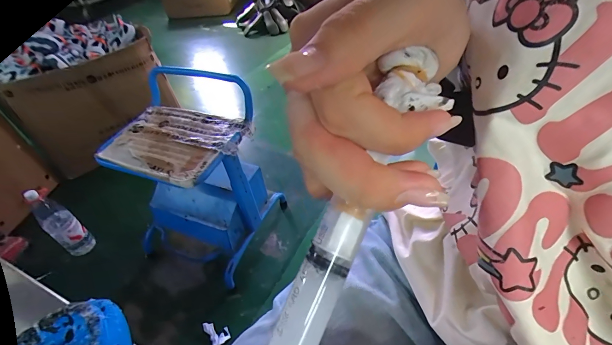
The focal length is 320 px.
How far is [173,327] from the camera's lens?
1.008m

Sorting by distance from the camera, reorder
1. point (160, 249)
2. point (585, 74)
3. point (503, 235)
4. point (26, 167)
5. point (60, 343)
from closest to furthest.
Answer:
point (585, 74) → point (503, 235) → point (60, 343) → point (160, 249) → point (26, 167)

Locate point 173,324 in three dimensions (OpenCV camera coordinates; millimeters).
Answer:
(-420, 480, 1012)

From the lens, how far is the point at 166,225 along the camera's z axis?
1.067 metres

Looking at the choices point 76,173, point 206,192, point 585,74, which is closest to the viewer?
point 585,74

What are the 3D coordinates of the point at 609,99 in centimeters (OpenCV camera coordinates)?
(12.5, -3.0, 13.2)

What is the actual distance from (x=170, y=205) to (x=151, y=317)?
36.2 centimetres

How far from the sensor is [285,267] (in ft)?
3.566

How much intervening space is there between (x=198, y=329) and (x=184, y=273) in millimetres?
185

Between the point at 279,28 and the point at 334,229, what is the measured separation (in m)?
2.829

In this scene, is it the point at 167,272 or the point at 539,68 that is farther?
the point at 167,272

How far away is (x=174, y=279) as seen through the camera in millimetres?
1071

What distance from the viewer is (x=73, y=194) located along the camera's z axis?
55.02 inches

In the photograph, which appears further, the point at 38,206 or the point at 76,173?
the point at 76,173

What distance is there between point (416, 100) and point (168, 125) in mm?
937

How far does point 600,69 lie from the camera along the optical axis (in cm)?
12.7

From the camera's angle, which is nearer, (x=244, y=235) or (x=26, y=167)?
(x=244, y=235)

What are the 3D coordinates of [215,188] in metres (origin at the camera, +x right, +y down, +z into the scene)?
(-0.286, 0.050, 1.016)

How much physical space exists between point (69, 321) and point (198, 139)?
0.695 metres

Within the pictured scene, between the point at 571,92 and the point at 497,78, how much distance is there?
0.028 metres

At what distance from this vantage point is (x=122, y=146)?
2.909 ft

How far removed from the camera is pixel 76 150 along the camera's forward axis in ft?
4.874

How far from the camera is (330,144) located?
0.107 meters
